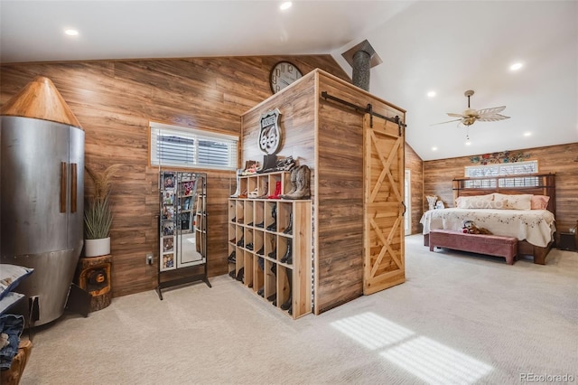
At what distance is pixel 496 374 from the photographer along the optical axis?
169 cm

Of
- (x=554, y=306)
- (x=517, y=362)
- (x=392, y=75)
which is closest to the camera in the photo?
(x=517, y=362)

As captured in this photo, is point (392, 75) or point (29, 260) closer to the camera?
point (29, 260)

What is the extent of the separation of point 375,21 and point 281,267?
3.70 m

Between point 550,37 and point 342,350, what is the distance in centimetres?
528

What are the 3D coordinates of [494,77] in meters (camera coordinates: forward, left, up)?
(4.50, -3.76, 2.11)

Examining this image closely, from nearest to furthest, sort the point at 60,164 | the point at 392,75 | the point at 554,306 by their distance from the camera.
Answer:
1. the point at 60,164
2. the point at 554,306
3. the point at 392,75

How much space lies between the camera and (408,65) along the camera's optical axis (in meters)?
4.66

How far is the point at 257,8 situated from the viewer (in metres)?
2.51

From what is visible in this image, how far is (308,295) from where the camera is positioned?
8.44 feet

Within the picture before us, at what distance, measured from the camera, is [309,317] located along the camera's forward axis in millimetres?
2494

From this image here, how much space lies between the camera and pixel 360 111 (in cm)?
305

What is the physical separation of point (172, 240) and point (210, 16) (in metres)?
2.58

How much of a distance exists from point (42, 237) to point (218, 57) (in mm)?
3088

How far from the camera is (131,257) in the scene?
309 centimetres

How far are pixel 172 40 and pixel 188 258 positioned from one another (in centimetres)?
265

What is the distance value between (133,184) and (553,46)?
6.47 m

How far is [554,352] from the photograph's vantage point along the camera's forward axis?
1.93 meters

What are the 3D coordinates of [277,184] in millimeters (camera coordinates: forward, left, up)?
(2980, 137, 93)

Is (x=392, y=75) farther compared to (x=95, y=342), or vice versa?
(x=392, y=75)

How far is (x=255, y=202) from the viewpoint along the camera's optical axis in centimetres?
306

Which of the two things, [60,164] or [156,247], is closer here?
[60,164]

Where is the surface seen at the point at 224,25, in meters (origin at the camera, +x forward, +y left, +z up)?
(2.69, 0.71, 1.82)
